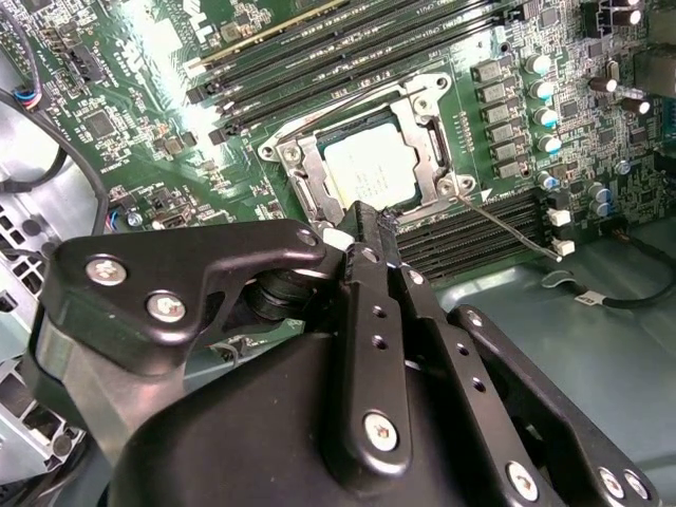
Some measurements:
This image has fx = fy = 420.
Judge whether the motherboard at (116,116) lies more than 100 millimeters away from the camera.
yes
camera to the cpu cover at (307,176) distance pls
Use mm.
221
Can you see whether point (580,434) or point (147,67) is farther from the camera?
point (147,67)
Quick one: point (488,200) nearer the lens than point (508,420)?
no
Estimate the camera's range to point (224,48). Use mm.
195
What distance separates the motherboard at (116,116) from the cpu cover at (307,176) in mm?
101
